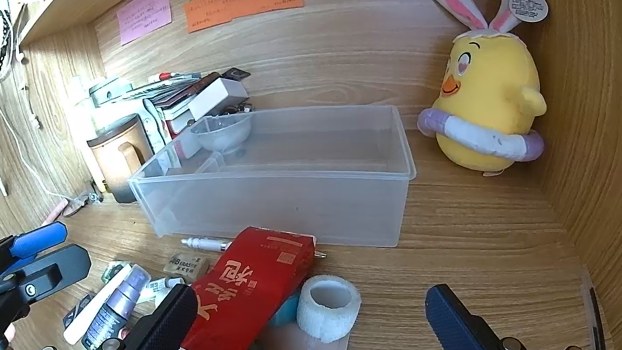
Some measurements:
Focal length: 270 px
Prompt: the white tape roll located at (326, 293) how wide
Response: 0.036 m

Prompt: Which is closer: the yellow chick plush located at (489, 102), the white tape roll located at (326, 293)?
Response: The white tape roll

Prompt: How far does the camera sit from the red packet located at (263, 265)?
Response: 0.169 m

